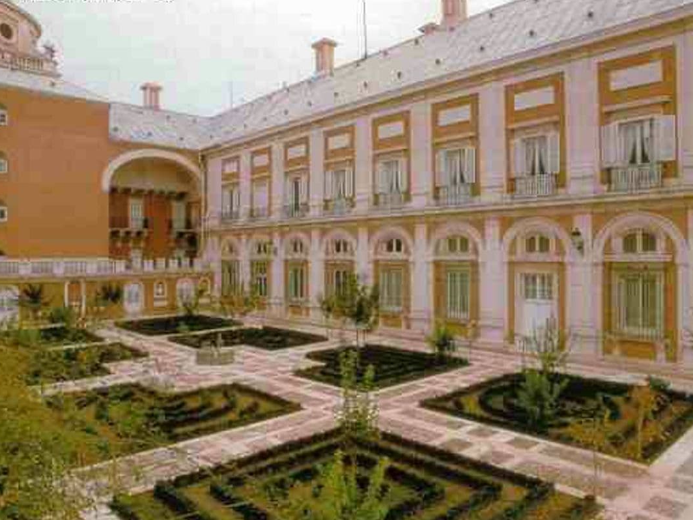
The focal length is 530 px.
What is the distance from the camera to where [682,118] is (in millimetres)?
14743

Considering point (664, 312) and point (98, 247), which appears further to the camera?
point (98, 247)

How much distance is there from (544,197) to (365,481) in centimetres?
1238

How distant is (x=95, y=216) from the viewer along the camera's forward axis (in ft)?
96.0

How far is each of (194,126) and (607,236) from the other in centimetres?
3027

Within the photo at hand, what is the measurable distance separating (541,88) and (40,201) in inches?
969

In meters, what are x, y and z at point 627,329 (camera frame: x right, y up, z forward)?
(8.45, -2.08, 15.82)

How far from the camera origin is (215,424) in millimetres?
10526

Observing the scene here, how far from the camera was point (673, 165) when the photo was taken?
14945 millimetres

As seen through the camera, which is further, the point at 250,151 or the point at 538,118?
the point at 250,151

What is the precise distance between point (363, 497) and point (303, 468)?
7.60 feet

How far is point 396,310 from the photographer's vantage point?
2216 centimetres

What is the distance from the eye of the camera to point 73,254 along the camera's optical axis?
28.4 metres

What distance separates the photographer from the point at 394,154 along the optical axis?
22.4 metres

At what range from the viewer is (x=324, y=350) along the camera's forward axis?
18.5m

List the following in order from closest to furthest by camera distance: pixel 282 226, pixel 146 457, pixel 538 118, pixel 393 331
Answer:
pixel 146 457 → pixel 538 118 → pixel 393 331 → pixel 282 226

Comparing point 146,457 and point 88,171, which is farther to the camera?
point 88,171

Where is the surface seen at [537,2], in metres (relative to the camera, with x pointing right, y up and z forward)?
(7.72, 10.42, 21.27)

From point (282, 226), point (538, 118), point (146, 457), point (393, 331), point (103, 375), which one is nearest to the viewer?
point (146, 457)

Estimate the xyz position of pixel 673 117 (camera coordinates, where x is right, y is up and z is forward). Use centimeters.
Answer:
(931, 405, 1494)

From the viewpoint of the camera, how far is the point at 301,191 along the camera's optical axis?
27128 mm

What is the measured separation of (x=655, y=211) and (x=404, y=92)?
1060 cm

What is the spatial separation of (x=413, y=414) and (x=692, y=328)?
881cm
